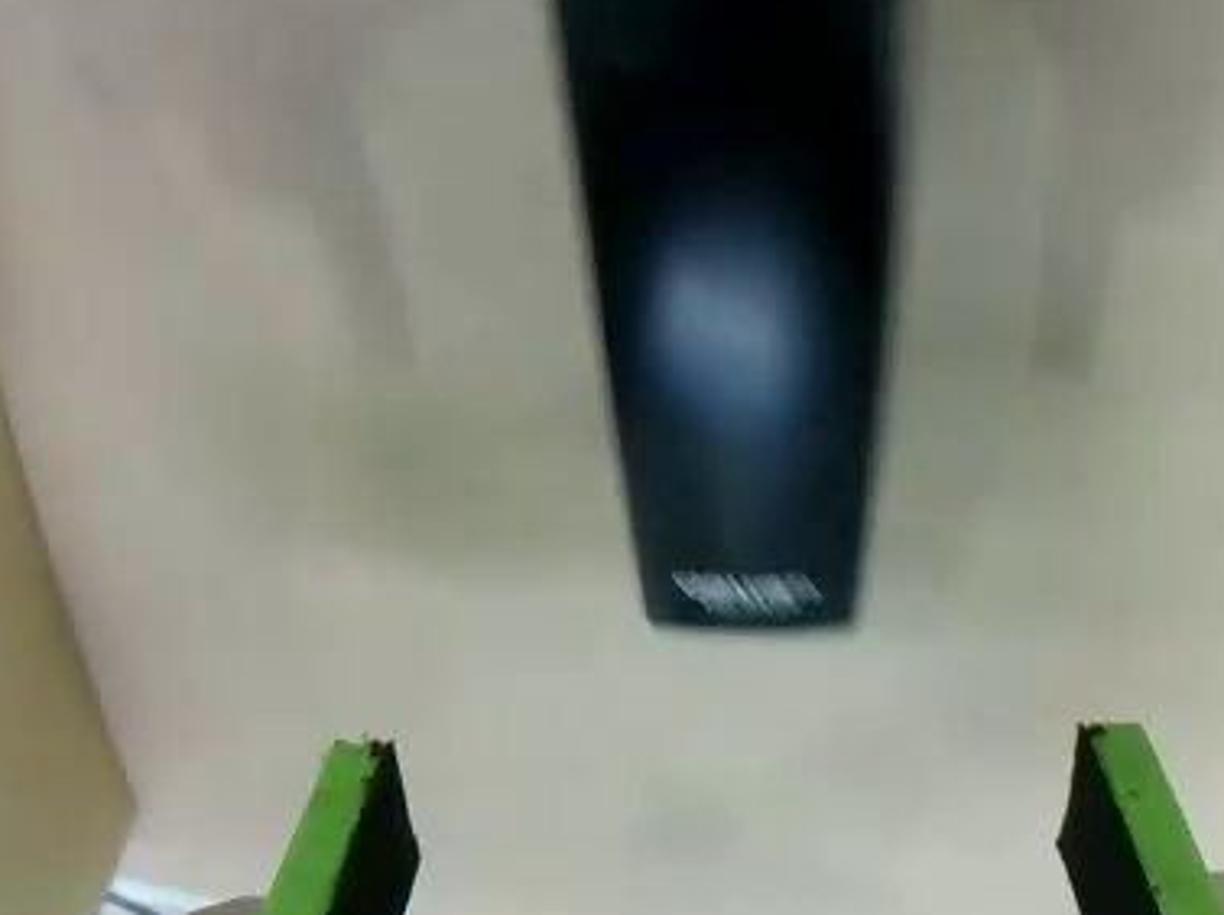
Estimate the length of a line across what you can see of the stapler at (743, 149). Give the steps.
Actual size ≈ 2.6 cm
Edges: (573, 149), (894, 149)
Size in the image = 894 − 573 = 321 px
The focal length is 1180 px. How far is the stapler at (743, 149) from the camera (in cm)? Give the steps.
Distance = focal length × actual size / size in the image = 1180 × 2.6 / 321 = 9.6 cm
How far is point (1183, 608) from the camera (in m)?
0.184
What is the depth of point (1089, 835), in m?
0.124
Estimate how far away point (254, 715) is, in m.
0.220
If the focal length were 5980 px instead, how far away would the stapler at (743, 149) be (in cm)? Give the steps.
Distance = focal length × actual size / size in the image = 5980 × 2.6 / 321 = 48.4 cm
